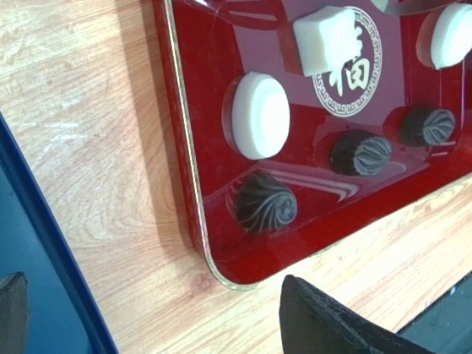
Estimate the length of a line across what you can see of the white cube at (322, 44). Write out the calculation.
Actual size ≈ 3.0 cm
Edges: (298, 50), (357, 37)
Apparent size = √((357 - 298)² + (50 - 37)²) = 60 px
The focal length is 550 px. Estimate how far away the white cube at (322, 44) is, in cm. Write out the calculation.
Distance = focal length · actual size / apparent size = 550 · 3.0 / 60 = 27.5 cm
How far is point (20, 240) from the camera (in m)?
0.21
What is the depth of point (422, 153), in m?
0.33
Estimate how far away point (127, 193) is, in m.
0.23
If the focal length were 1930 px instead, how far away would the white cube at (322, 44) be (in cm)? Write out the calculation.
Distance = focal length · actual size / apparent size = 1930 · 3.0 / 60 = 96.5 cm
